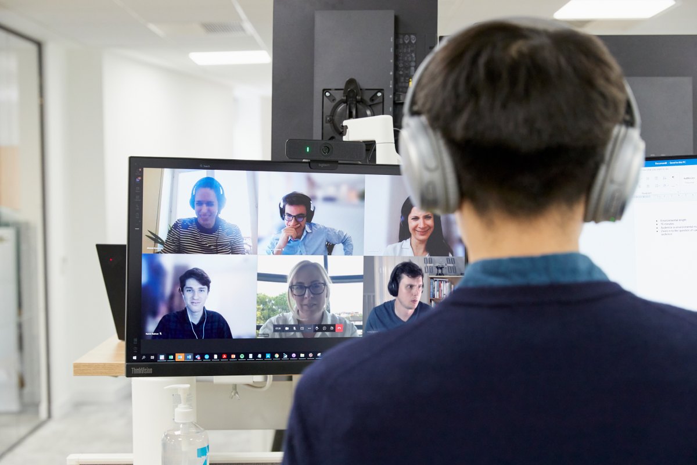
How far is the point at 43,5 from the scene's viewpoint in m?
3.44

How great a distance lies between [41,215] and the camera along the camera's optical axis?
4.20 m

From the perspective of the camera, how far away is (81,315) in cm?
452

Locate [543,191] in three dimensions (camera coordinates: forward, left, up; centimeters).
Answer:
(47, -14, 3)

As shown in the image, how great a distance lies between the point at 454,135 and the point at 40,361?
14.2ft

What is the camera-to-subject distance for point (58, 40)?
4188 mm

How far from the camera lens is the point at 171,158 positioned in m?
1.03

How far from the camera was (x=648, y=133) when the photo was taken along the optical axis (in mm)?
1680

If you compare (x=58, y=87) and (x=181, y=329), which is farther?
(x=58, y=87)

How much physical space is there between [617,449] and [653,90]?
150 centimetres

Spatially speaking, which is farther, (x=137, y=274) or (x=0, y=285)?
(x=0, y=285)

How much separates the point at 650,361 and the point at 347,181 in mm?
708

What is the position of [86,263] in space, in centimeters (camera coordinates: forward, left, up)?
(450, 184, -22)

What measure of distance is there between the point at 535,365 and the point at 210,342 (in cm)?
71

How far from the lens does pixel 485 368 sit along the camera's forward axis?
0.43m

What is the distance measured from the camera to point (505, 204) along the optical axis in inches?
18.6

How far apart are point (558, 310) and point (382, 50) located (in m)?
1.40

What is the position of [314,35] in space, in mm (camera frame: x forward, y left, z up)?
(1803, 96, 556)

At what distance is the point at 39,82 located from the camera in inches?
164

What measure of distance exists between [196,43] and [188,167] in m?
3.81

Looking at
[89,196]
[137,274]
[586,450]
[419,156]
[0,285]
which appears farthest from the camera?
[89,196]

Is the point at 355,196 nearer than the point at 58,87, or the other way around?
the point at 355,196

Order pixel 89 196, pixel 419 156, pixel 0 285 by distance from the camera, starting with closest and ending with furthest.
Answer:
pixel 419 156
pixel 0 285
pixel 89 196
